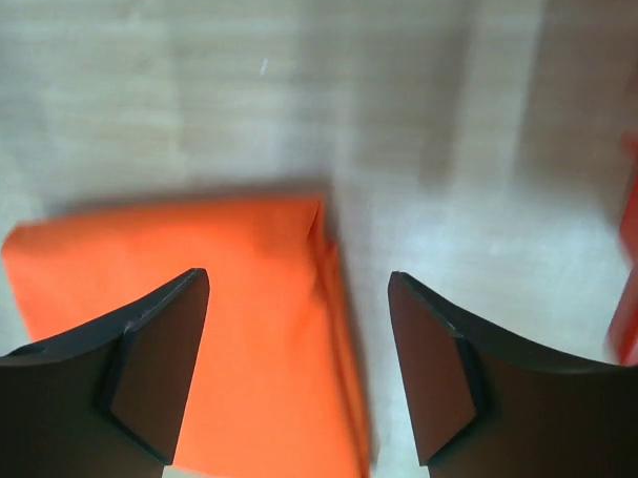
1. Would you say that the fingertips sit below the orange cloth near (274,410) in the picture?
no
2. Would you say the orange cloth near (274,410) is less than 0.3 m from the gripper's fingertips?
yes
